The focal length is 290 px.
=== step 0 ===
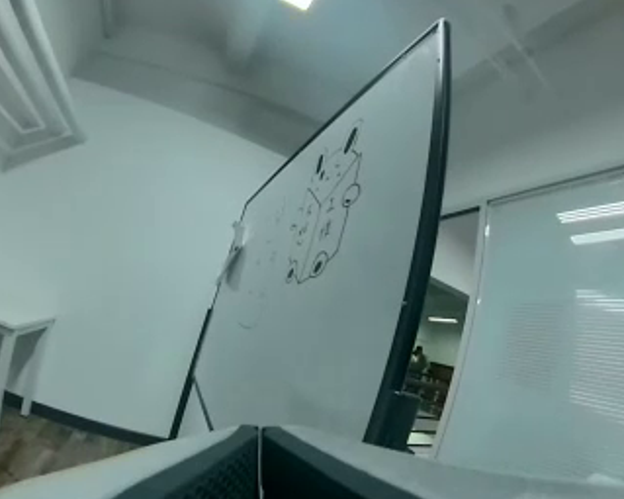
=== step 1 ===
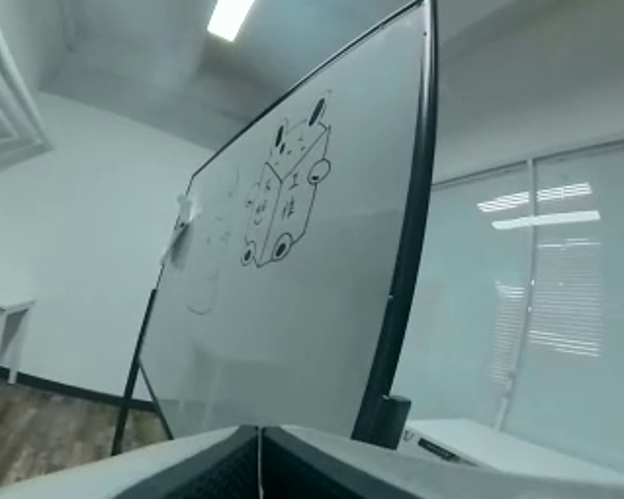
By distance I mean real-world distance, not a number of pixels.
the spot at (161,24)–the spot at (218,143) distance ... 1.29 m
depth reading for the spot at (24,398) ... 1.46 m
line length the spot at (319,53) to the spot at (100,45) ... 2.20 m
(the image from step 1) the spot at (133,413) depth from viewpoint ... 2.04 m
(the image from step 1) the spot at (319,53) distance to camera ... 2.58 m
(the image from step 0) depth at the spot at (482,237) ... 2.05 m
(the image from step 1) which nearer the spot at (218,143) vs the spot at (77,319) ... The spot at (77,319)
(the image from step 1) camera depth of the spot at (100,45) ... 2.28 m
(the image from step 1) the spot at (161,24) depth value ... 2.22 m
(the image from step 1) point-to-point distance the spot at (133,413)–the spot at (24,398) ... 0.94 m
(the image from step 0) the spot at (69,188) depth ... 1.71 m
